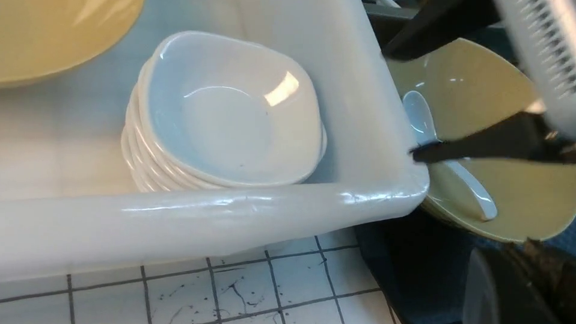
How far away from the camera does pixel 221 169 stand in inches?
14.87

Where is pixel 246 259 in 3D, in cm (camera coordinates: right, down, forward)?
(-3.3, 7.8, 43.6)

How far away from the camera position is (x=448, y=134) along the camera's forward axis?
0.570m

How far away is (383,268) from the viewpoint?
44.2 centimetres

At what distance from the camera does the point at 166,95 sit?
0.379 meters

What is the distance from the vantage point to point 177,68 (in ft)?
1.277

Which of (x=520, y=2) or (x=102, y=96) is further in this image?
(x=102, y=96)

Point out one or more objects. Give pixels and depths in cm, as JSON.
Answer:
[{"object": "yellow bowl", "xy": [18, 0], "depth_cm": 44.9}, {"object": "white spoon", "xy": [476, 189], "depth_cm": 50.9}]

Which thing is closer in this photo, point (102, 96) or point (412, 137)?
point (412, 137)

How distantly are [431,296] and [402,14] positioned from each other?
269 millimetres

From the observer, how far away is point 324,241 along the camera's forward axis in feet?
1.544

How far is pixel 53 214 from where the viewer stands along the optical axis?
0.253 metres

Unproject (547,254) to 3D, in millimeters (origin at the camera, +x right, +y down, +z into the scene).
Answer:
(52, 19, 107)

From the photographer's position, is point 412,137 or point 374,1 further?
point 374,1

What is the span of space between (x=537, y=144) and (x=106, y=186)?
0.314 m

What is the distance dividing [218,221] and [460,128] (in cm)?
36.9

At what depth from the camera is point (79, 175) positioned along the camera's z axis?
422mm

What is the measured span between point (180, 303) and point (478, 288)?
12.89 inches
